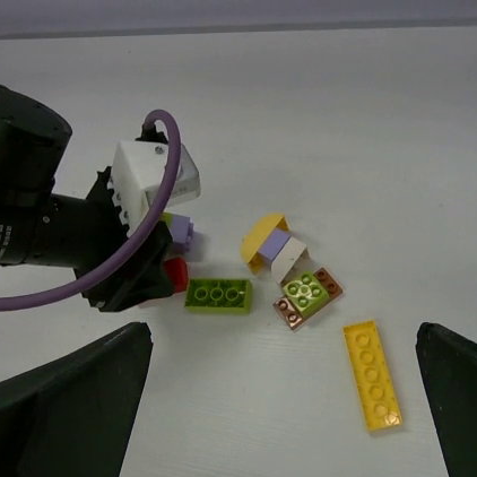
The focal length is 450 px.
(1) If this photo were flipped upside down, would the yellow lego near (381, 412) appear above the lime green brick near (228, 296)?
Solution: Yes.
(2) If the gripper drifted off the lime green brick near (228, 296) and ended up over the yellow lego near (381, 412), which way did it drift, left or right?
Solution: Right.
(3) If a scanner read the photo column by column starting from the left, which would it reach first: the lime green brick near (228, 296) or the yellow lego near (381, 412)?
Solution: The lime green brick.
